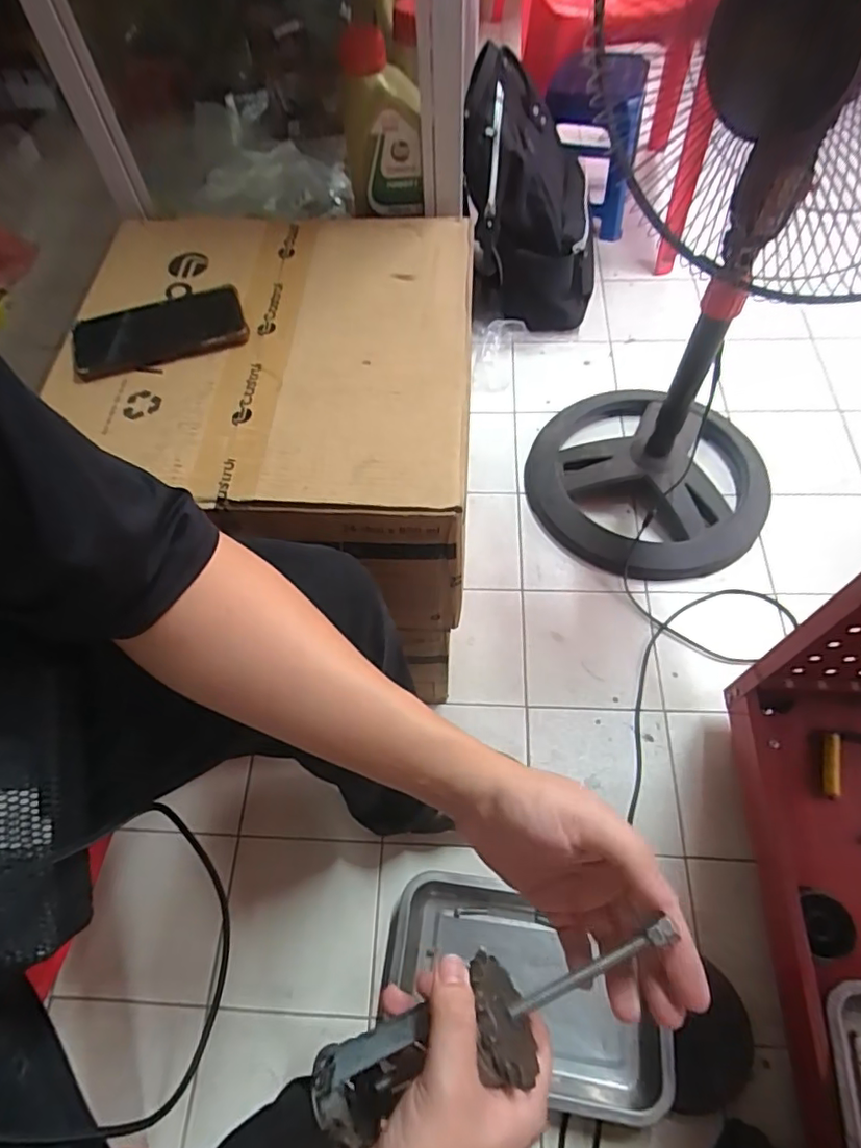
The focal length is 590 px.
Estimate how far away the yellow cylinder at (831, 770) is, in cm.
73.8
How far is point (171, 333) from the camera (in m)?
0.560
